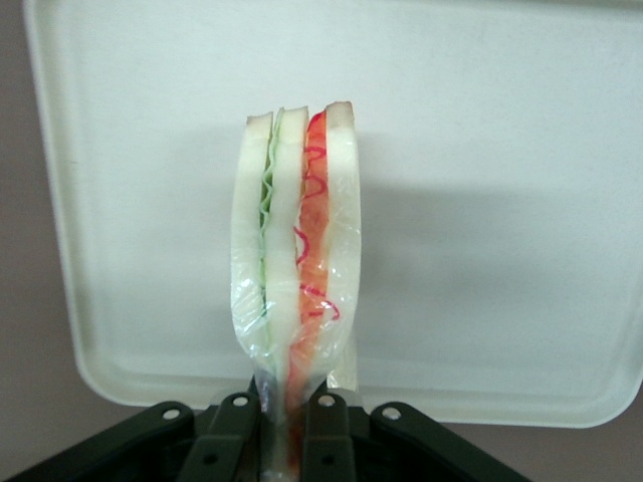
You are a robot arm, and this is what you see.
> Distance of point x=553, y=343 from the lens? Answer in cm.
Approx. 26.3 cm
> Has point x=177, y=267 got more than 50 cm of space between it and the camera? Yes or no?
No
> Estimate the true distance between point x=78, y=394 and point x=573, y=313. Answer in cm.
Approx. 34.6 cm
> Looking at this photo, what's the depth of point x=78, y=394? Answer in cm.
Approx. 27.6 cm
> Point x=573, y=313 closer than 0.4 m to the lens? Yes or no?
Yes
